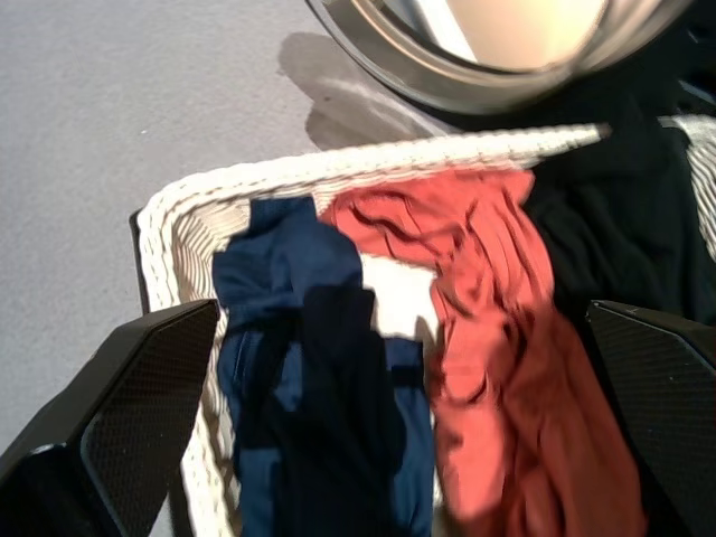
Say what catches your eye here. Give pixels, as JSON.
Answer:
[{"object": "basket", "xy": [180, 218]}]

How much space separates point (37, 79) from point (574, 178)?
71.7 centimetres

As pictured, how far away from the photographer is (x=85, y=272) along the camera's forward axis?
1.766 feet

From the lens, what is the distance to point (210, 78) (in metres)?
0.622

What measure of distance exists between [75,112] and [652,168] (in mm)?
685

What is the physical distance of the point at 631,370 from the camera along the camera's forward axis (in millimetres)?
94

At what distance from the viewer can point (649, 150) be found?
0.279 metres

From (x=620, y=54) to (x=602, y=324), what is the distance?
0.289 metres

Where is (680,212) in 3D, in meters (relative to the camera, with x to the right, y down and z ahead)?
(0.203, -0.038, 0.269)

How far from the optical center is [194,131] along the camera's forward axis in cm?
59.8

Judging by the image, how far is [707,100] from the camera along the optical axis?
0.998 feet

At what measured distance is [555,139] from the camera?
285mm

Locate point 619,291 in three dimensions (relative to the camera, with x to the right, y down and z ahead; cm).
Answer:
(15.7, 1.1, 25.7)

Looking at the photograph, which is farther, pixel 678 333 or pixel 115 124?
pixel 115 124

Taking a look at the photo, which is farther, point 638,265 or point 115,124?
point 115,124

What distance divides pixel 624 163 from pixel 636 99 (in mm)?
89

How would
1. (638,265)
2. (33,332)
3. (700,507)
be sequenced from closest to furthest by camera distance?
(700,507)
(638,265)
(33,332)

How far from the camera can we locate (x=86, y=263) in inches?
21.32
